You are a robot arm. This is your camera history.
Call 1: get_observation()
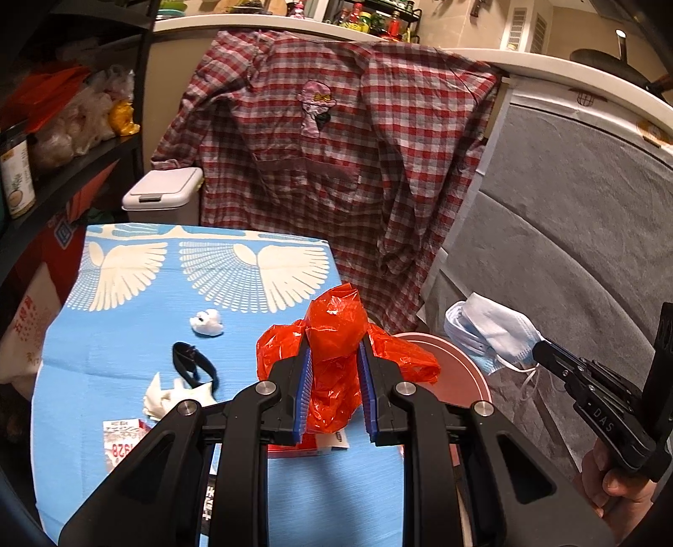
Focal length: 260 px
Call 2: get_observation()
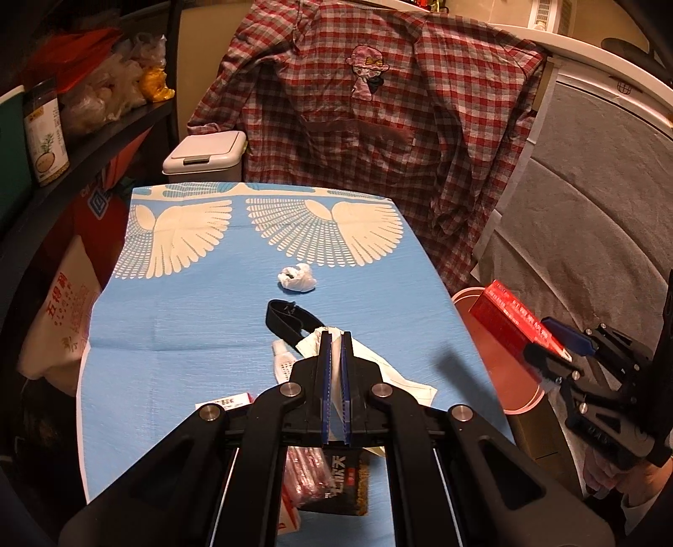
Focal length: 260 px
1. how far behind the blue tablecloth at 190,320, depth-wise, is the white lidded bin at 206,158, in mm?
232
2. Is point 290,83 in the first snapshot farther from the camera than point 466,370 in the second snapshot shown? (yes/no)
Yes
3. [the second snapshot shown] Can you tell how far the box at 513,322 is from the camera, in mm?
160
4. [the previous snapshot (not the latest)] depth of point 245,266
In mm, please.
414
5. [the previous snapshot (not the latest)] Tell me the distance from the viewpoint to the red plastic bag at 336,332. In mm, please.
106
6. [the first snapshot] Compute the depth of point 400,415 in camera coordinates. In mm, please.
67
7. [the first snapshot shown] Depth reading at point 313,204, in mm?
694
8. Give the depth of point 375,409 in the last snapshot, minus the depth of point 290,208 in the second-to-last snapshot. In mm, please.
-670
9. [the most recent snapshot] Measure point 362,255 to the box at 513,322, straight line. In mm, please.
247
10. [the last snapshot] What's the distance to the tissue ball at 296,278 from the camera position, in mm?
298
